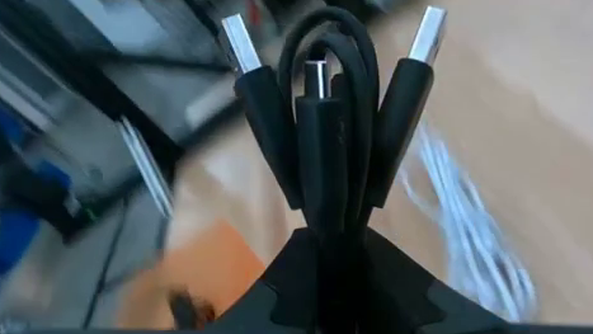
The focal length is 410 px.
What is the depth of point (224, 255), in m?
0.368
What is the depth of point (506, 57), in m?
0.346
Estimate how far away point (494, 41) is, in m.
0.369
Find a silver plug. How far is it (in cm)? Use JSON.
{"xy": [433, 20], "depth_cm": 9.4}
